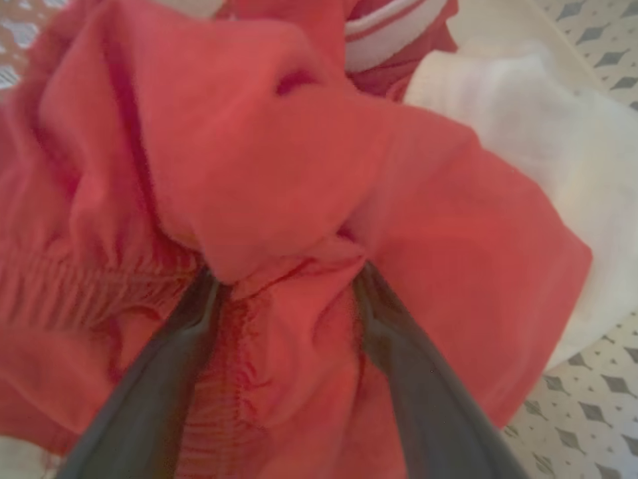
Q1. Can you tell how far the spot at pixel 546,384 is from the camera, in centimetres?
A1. 13.2 centimetres

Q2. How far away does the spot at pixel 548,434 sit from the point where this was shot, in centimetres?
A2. 12.3 centimetres

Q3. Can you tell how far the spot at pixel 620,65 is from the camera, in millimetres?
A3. 167 millimetres

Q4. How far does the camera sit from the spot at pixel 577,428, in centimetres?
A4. 11.7 centimetres

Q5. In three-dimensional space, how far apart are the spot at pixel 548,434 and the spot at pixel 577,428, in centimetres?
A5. 1.0 centimetres

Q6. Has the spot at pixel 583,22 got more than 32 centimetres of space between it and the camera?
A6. no

